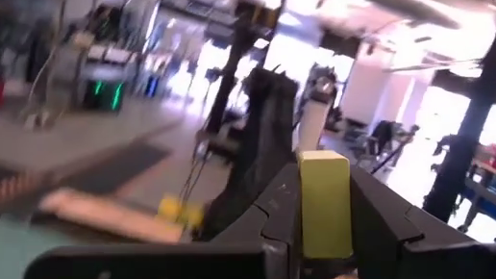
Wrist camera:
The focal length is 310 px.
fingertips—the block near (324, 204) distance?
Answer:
around 2.0 centimetres
